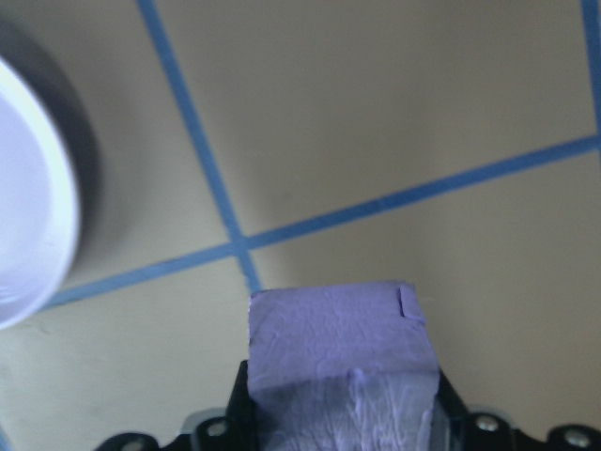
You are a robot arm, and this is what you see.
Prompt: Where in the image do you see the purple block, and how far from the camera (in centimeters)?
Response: (x=338, y=344), 14.2 cm

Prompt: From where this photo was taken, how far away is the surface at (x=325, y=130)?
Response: Looks like 26.8 cm.

